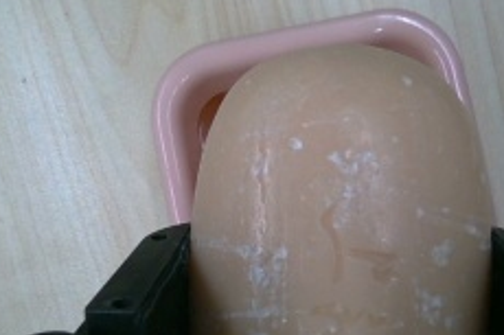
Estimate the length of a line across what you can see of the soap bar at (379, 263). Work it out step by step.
Physical size ≈ 5.1 cm
Opposite edges: (191, 263), (487, 263)
Size in pixels = 487 - 191 = 296 px
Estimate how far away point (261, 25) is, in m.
0.16
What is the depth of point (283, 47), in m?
0.13
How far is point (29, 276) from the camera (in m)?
0.16
